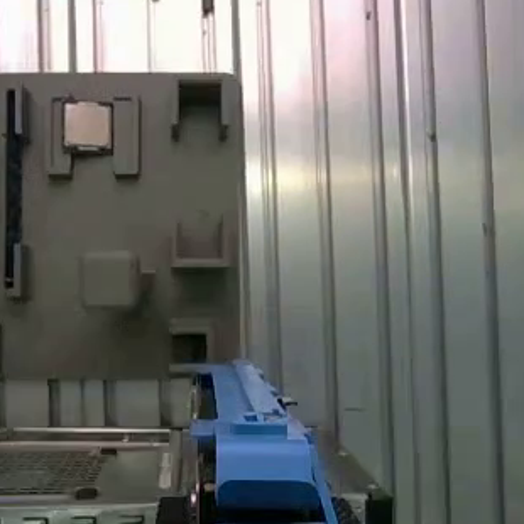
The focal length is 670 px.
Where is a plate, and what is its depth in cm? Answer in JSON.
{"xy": [93, 220], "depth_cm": 47.7}
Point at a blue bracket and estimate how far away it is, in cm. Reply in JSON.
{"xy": [252, 450], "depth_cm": 12.2}
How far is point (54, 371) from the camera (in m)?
0.473
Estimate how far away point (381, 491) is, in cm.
31.9
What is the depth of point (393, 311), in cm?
48.8
